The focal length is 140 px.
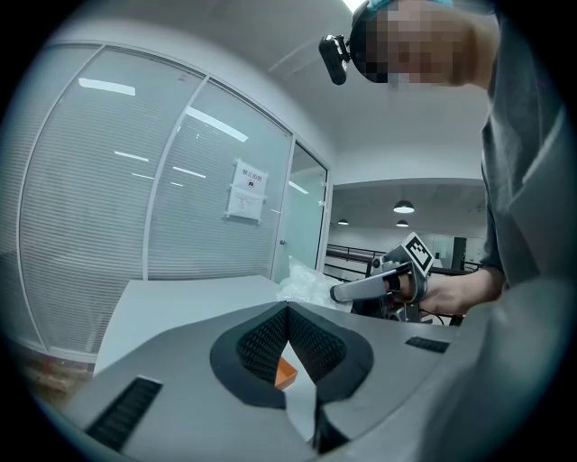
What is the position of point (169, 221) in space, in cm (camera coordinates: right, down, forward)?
(-78.2, -6.4, 71.3)

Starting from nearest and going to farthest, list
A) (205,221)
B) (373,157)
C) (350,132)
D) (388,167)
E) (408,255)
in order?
(408,255) → (205,221) → (388,167) → (373,157) → (350,132)

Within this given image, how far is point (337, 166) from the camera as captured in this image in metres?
2.193

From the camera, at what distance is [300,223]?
174.9cm

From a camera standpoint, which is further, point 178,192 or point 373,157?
point 373,157

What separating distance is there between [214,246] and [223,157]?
0.702m

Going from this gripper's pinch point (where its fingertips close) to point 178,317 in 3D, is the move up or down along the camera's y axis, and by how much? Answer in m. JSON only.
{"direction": "down", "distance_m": 0.312}

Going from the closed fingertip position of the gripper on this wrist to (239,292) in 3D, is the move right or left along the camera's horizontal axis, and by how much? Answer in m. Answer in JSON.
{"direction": "left", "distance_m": 0.329}

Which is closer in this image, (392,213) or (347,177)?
(347,177)

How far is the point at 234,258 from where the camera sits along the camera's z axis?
1.080 metres

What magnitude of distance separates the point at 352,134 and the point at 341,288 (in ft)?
9.337

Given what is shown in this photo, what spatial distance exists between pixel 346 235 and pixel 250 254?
18.011 feet

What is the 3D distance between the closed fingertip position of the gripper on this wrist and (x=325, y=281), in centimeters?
9.2

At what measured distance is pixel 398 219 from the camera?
440.9cm

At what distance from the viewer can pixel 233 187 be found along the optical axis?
3.337ft

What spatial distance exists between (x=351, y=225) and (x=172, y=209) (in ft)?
19.122

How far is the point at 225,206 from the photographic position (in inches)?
39.25

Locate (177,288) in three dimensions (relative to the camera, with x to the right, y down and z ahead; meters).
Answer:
(-0.676, 0.344, 0.646)

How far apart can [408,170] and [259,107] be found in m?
2.026

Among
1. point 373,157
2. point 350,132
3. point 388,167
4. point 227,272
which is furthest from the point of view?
point 350,132

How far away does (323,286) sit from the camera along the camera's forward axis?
0.183 m

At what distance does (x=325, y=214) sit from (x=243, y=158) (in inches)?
57.84

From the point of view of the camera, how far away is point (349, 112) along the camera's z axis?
6.322ft

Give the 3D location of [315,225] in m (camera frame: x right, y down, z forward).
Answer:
(0.402, -0.094, 2.013)

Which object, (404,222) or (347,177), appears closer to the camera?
(347,177)

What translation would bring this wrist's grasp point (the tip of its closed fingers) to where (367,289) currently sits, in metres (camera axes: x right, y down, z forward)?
(0.101, 0.027, 0.056)

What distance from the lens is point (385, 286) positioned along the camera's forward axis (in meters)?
0.164
